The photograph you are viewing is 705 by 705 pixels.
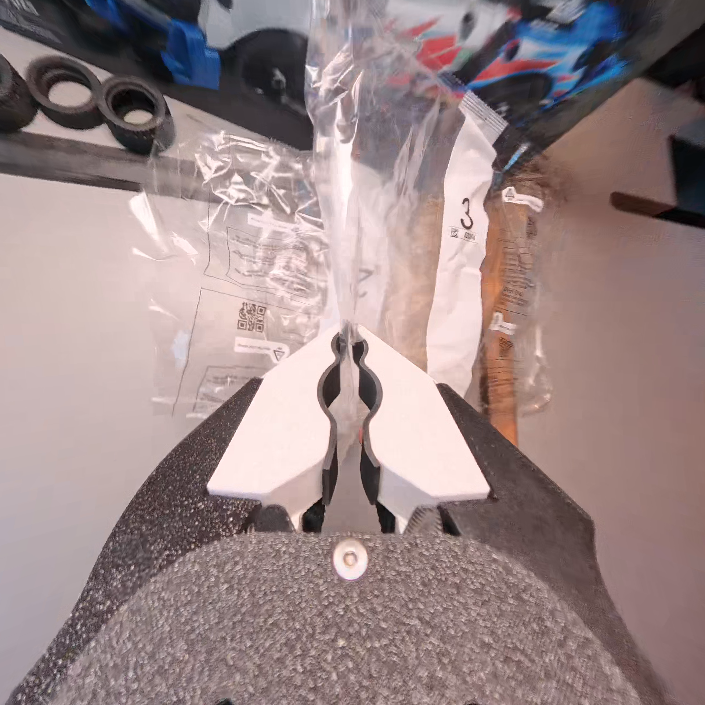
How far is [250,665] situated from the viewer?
3.9 cm

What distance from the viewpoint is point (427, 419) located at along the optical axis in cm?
8.2

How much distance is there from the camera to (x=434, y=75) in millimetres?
178

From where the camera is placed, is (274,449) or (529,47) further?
(529,47)

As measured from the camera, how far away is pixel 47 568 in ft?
0.62

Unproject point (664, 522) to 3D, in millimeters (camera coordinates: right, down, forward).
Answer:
(325, 178, 309)

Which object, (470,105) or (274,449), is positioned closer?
(274,449)

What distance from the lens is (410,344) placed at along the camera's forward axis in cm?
18.8

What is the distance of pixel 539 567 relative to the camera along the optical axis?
0.05 meters

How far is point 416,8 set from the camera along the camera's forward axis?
0.493ft

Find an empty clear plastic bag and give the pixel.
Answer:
[381, 160]

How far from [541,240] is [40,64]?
412 millimetres

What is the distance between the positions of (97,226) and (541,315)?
1.215ft

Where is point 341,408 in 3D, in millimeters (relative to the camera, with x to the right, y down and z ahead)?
(-6, 30, 156)

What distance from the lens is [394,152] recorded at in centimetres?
16.2

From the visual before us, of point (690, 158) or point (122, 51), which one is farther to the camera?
point (690, 158)

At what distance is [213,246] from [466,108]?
0.20 metres

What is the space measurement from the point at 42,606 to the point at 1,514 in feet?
0.21
